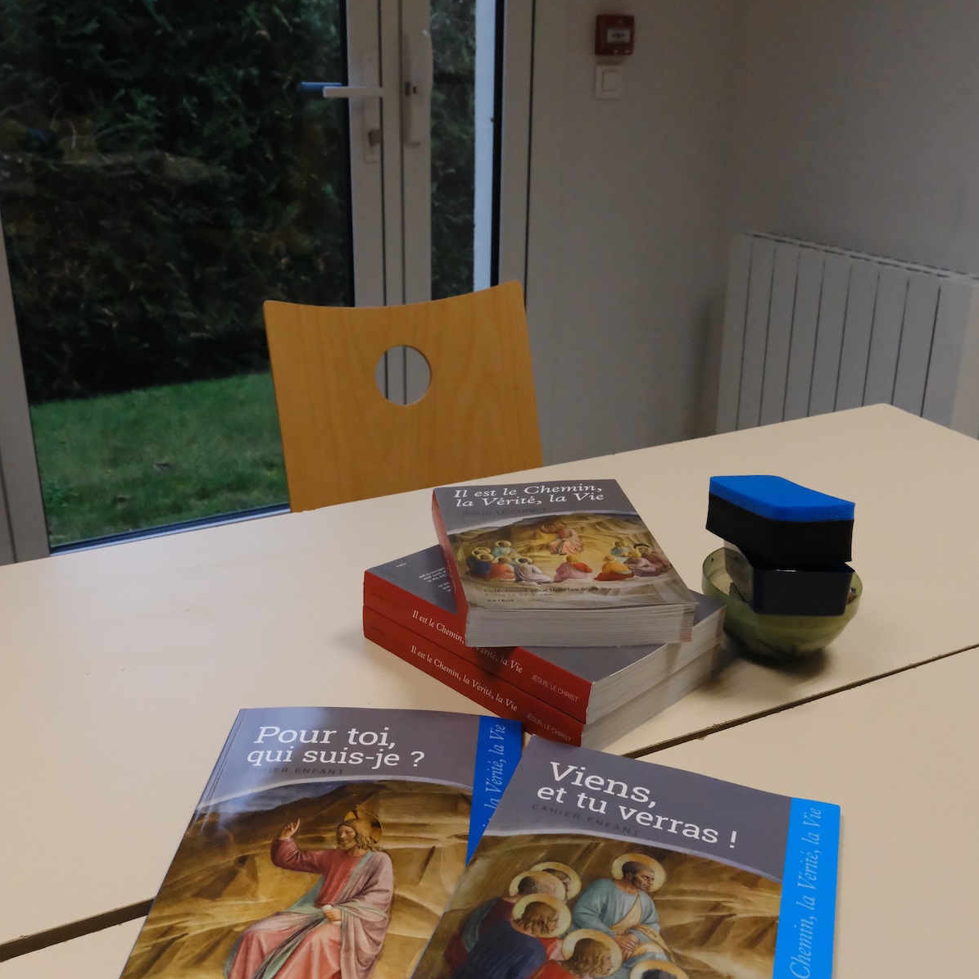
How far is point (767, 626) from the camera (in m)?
0.896
